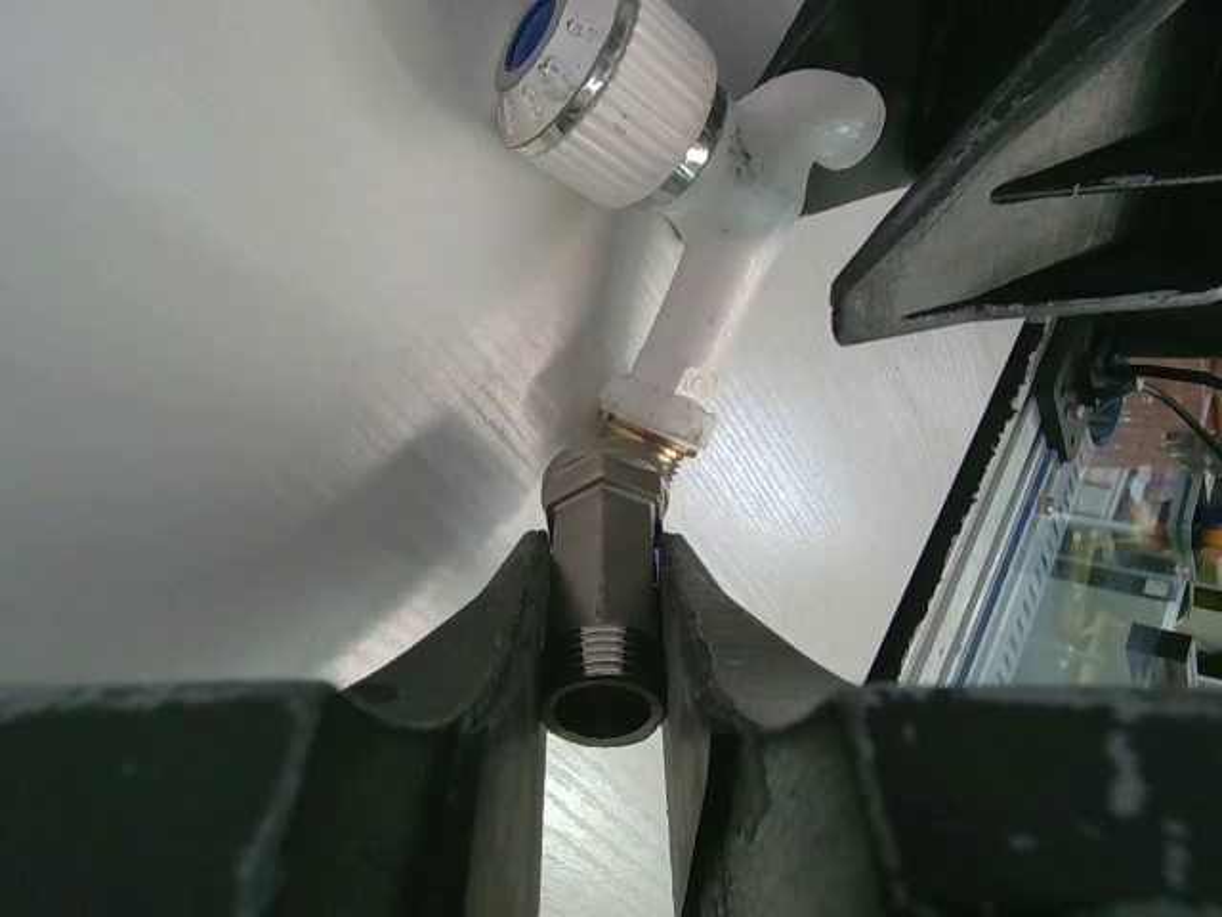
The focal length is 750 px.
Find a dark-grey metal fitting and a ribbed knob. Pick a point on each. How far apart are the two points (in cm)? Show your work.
Dark-grey metal fitting: pixel (604, 486), depth ≈ 13.8 cm
Ribbed knob: pixel (604, 81), depth ≈ 12.9 cm
Gap in the image plane ≈ 7.1 cm
Depth gap = 13.8 - 12.9 = 0.9 cm
Distance = √(gap in the image plane² + depth gap²) = √(7.1² + 0.9²) = 7.2 cm
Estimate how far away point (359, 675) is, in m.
0.144
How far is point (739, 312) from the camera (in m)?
0.167
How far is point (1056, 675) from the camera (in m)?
0.477
